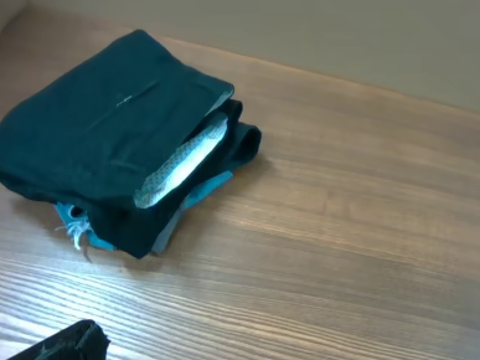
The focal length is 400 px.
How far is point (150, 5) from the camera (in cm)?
73.3
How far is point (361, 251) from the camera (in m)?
0.603
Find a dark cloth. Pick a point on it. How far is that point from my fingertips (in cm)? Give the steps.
Where the fingertips would meet: pixel (297, 341), depth ~ 9.5 cm
Dark cloth: pixel (75, 148), depth ~ 46.4 cm
Ahead = object depth - fingertip depth = 46.4 - 9.5 = 36.9 cm
Right of the fingertips ~ -26.1 cm
Down from the fingertips ~ -9.2 cm
Straight-line distance = sqrt(ahead**2 + right**2 + down**2) = sqrt(36.9**2 + (-26.1)**2 + (-9.2)**2) = 46.1 cm
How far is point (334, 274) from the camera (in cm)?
57.5
